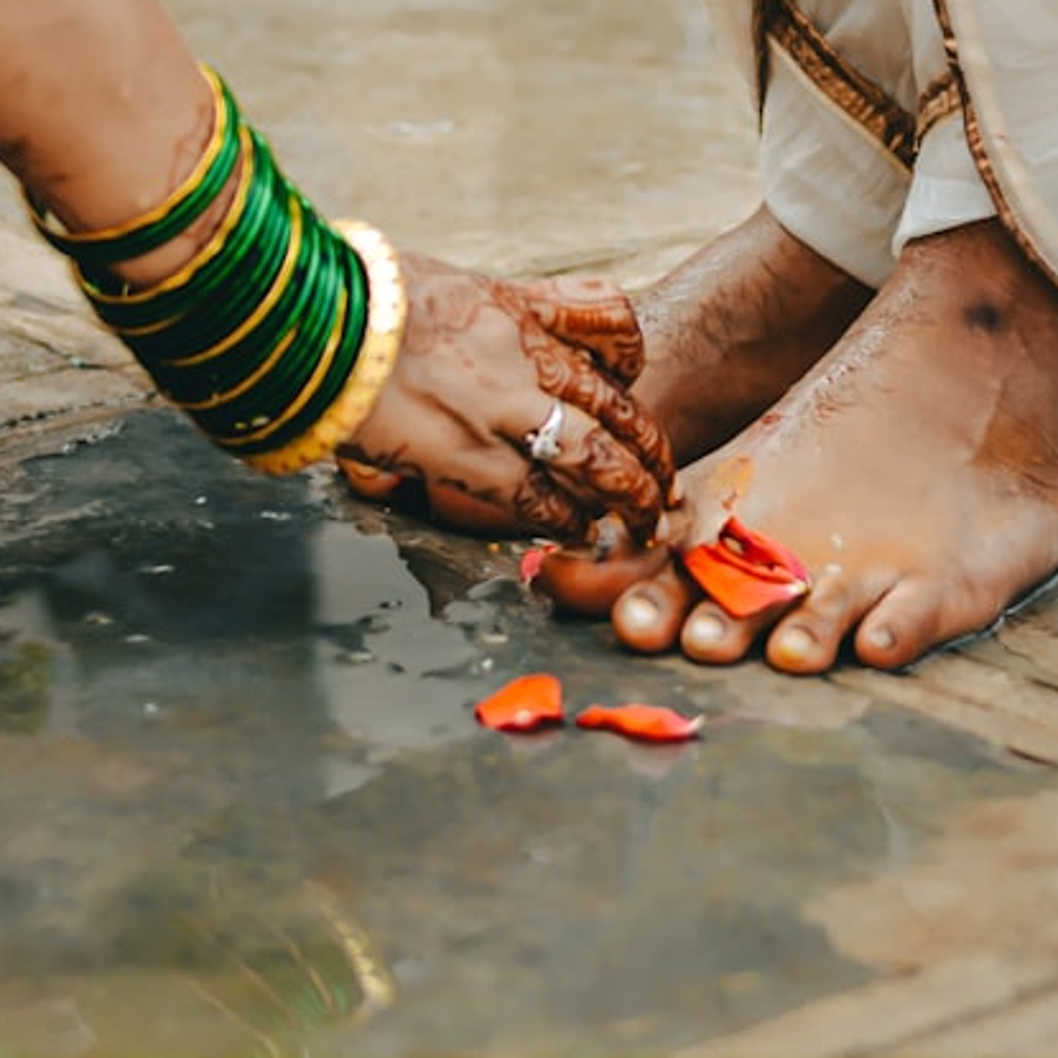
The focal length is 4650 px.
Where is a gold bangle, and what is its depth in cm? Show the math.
Location: (368, 355)
Edge pixels: (309, 465), (391, 246)
Span in the image = √((391 − 309)² + (465 − 246)²) = 234 px
Actual span ≈ 7.1 cm
Distance = focal length × actual span ÷ span in the image = 4650 × 7.1 ÷ 234 = 141.1 cm
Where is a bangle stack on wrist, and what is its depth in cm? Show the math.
Location: (253, 307)
Edge pixels: (172, 195), (355, 429)
Span in the image = √((355 − 172)² + (429 − 195)²) = 297 px
Actual span ≈ 8.9 cm
Distance = focal length × actual span ÷ span in the image = 4650 × 8.9 ÷ 297 = 139.3 cm
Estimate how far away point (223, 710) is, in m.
1.411
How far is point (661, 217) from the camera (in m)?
1.883
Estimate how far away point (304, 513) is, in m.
1.562
